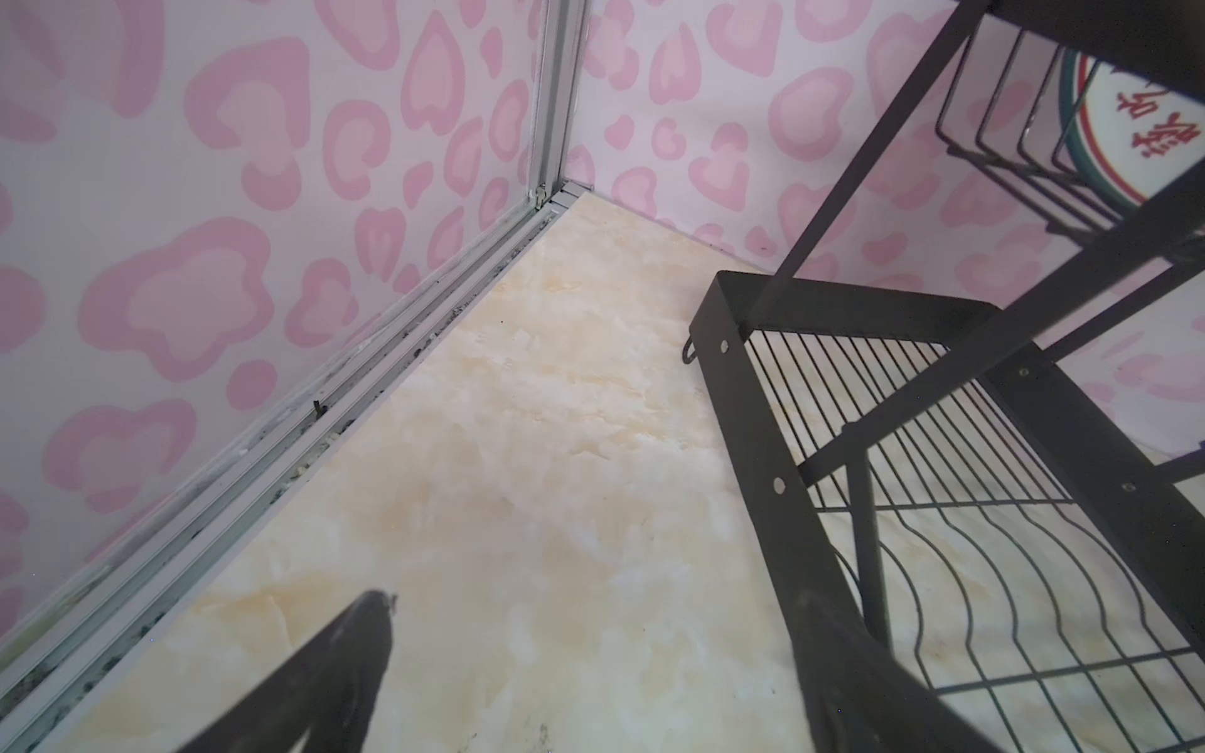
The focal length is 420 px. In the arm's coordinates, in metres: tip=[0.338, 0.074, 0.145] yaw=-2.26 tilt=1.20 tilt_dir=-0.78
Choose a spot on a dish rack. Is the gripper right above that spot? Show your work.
Dish rack: pixel (918, 610)
Spot straight below the gripper: (525, 693)
Offset right in the image ≈ 0.225 m
Offset up in the image ≈ 0.039 m
Image right, in the arm's axes = (cos(yaw), sin(yaw)) = (cos(-2.26), sin(-2.26)) = (-0.636, -0.772)
Image up, in the arm's axes = (-sin(yaw), cos(yaw)) = (0.772, -0.636)
Move = offset right × image right + offset up × image up = 0.225 × (-0.636, -0.772) + 0.039 × (0.772, -0.636) = (-0.113, -0.199) m
New position = tip + move = (0.338, 0.074) + (-0.113, -0.199) = (0.225, -0.125) m
Length of the move = √((-0.113)² + (-0.199)²) = 0.229 m
Lined up (within 0.02 m)? 0.229 ≥ 0.02, so no
